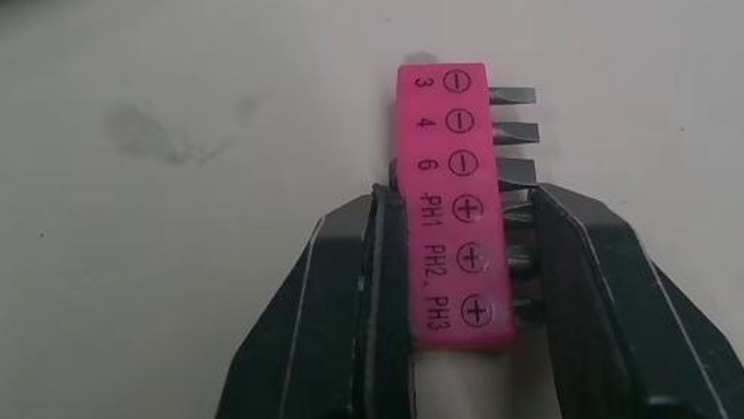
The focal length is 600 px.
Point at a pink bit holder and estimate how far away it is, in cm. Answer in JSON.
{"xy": [452, 204], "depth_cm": 9.3}
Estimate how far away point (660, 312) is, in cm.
6.3
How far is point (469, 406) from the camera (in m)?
0.091
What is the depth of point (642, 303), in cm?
6.3
